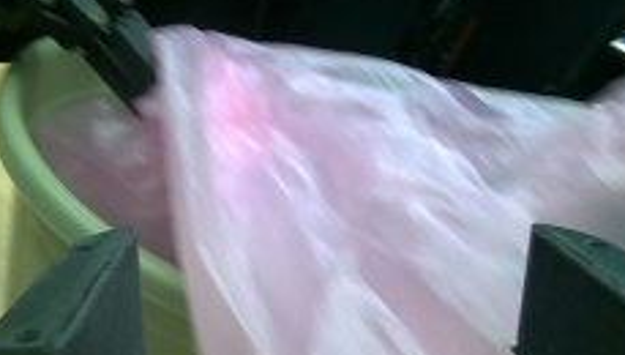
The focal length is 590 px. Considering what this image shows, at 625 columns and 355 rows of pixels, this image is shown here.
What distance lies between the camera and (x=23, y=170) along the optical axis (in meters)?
0.19

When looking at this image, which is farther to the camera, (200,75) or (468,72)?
(468,72)

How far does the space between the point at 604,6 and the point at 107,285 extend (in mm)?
1700

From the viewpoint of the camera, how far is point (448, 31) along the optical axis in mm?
2048

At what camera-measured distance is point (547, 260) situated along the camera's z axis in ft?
0.32

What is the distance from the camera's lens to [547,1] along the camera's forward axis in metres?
1.72

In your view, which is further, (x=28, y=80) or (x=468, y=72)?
(x=468, y=72)

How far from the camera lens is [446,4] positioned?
2011 mm

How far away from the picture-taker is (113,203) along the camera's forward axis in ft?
0.83

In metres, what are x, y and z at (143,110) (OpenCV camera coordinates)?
(-0.067, -0.026, 0.235)

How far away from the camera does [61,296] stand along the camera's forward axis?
7.3 cm

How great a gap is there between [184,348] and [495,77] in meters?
1.76

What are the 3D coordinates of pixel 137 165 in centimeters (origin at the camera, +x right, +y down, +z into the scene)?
(-7.6, -0.5, 25.4)

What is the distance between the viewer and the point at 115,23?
22.4cm

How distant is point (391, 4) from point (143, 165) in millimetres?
1396

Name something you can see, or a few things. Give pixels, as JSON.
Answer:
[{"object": "bag", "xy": [361, 304]}]

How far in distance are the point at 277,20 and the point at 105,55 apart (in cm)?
149.2

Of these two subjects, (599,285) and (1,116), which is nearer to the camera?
(599,285)
